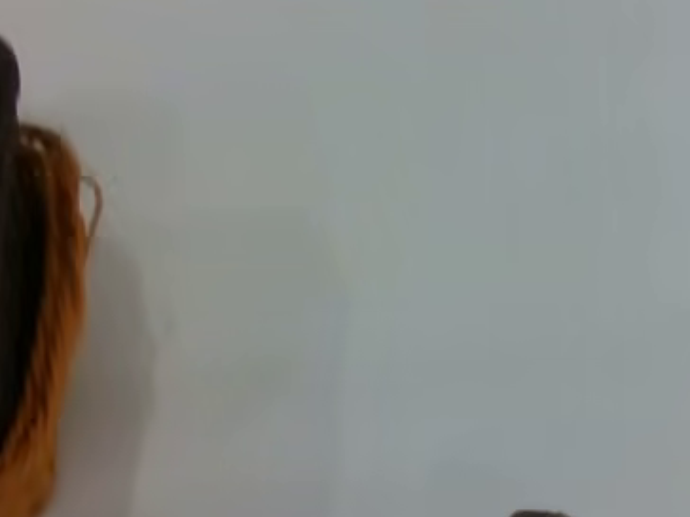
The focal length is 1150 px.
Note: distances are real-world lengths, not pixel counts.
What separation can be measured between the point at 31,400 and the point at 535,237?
26.8 centimetres

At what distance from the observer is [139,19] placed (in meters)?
0.720

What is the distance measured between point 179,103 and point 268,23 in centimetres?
7.9

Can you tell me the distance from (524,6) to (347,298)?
232mm

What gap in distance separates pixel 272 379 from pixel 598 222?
193 mm

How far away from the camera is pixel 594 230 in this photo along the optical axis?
23.95 inches

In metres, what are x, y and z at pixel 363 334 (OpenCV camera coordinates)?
(0.009, 0.039, 0.584)

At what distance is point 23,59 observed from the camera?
70.8 centimetres

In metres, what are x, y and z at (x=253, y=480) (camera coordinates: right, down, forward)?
(-0.043, 0.104, 0.544)

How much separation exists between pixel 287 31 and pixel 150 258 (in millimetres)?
177

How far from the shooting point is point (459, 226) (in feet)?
2.024

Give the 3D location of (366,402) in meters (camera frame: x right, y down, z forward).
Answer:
(0.011, 0.071, 0.562)

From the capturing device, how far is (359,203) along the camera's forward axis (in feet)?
2.066

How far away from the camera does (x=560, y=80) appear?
66.9 cm

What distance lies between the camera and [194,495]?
21.36 inches

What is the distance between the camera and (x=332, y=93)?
0.676 metres

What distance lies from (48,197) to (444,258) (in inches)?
7.88

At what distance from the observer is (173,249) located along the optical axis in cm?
62.2
